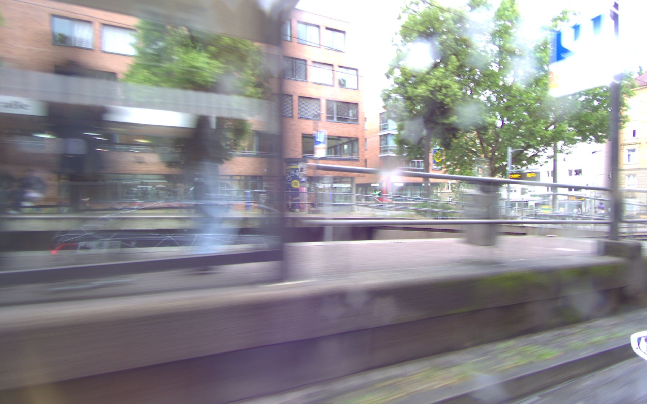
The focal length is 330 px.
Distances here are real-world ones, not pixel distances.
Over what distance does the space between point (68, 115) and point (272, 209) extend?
1371 millimetres

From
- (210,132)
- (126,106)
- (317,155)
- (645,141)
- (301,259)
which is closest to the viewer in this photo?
(126,106)

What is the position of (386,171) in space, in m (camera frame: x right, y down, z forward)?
(8.26, -4.35, 45.08)

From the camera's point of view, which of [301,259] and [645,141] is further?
[645,141]

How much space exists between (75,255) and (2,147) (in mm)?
954

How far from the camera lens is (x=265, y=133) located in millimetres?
2424

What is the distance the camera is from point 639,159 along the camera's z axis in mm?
50683

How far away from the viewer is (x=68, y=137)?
218 centimetres

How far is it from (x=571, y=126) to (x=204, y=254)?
2919 centimetres

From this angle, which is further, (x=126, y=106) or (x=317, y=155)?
(x=317, y=155)

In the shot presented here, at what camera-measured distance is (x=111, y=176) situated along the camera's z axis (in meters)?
2.31

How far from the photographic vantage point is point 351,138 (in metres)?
32.9

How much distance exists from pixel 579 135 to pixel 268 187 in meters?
31.3

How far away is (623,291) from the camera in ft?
14.2

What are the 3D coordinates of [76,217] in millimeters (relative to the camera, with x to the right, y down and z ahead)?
(-1636, 85, 2180)

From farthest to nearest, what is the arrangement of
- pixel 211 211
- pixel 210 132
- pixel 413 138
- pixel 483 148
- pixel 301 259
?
pixel 483 148 → pixel 413 138 → pixel 301 259 → pixel 211 211 → pixel 210 132

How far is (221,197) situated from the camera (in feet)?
9.54

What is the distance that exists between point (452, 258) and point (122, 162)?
3.84 meters

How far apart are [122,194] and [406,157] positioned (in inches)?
938

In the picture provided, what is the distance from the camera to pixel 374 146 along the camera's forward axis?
5245 cm

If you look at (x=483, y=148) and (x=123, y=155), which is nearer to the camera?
(x=123, y=155)

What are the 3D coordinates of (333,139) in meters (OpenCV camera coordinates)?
(0.79, -6.40, 33.86)

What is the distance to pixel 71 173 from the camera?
219 centimetres
